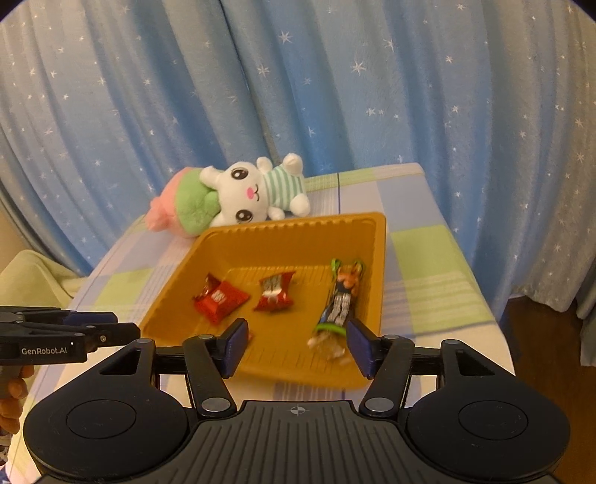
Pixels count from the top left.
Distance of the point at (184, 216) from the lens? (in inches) 18.8 inches from the camera.
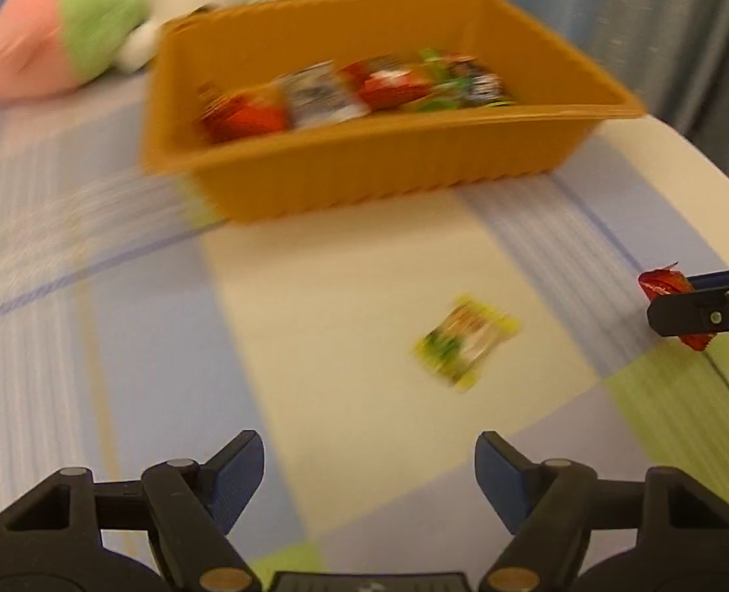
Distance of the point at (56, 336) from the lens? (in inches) 8.7 inches from the camera.
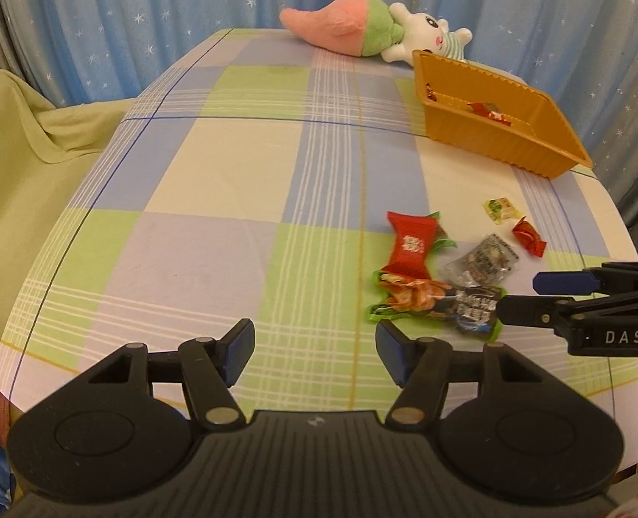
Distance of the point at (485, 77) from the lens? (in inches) 16.6 inches from the camera.
